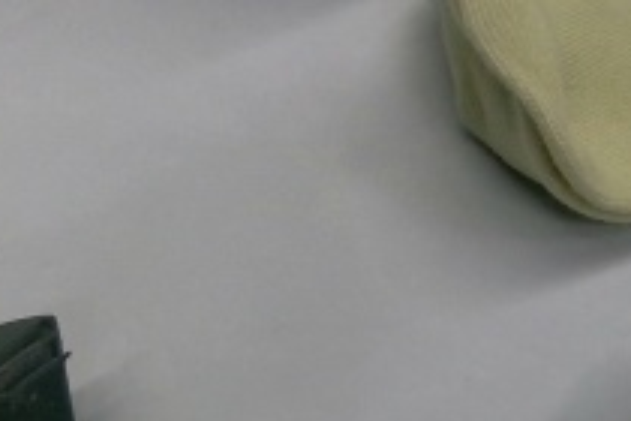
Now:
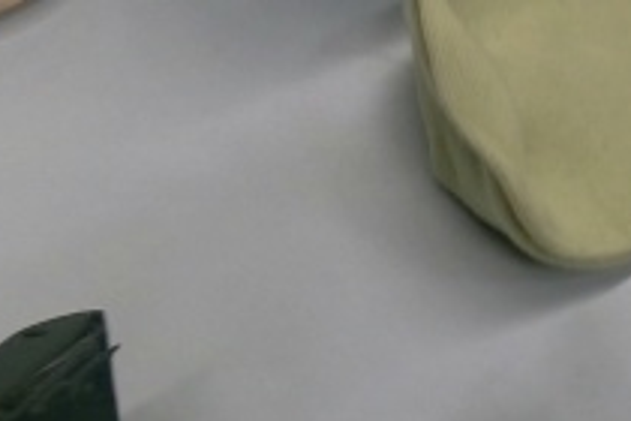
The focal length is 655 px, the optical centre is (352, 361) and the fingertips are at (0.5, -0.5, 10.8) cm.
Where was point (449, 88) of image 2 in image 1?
[478, 16]
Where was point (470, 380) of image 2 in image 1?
[497, 351]
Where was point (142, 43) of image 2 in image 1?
out of view
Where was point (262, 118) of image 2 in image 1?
[270, 60]
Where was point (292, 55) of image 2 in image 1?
out of view
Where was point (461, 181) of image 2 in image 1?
[490, 126]
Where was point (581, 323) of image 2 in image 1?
[625, 285]
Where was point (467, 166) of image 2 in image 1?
[497, 109]
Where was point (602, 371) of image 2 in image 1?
out of view
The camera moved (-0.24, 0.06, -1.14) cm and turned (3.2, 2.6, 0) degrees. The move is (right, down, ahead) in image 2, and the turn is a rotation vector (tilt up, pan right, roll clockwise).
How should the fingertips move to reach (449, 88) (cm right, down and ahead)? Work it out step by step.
Same point in image 1: (478, 16)
Lens distortion: small
With the camera's turn undone = (478, 16) rotated by (-3.2, -2.6, 0) degrees = (444, 64)
Shift in y = 64 − 88 = -24 px
Pixels from centre = 64 − 361 = -297 px
Depth = (focal length × move down − pixels from centre × move ahead) / shift = (655 × 0.06 − (-297) × (-1.14)) / (-24) = (39.3 − 338.58) / (-24) = -299.28 / (-24) = 12.5 cm
Right of the camera = (x − centre x) × depth / focal length = (449 − 352) × 12.5 / 655 = 1.9 cm
Down from the camera = (y − centre y) × depth / focal length = (88 − 361) × 12.5 / 655 = -5.2 cm
Offset = (right, down, depth) − fingertips = (1.9, -5.2, 12.5) − (0.5, -0.5, 10.8) = (1.4, -4.7, 1.7) cm
Between the fingers? no
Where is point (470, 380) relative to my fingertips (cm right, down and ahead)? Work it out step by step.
Same point in image 1: (497, 351)
Lens distortion: small
With the camera's turn undone = (497, 351) rotated by (-3.2, -2.6, 0) degrees = (466, 388)
Shift in y = 388 − 380 = 8 px, too small to triangulate
Depth ≈ 11.4 cm
Right of the camera = (x − centre x) × depth / focal length = (470 − 352) × 11.4 / 655 = 2.1 cm
Down from the camera = (y − centre y) × depth / focal length = (380 − 361) × 11.4 / 655 = 0.3 cm
Offset = (right, down, depth) − fingertips = (2.1, 0.3, 11.4) − (0.5, -0.5, 10.8) = (1.6, 0.8, 0.6) cm
Between the fingers? yes
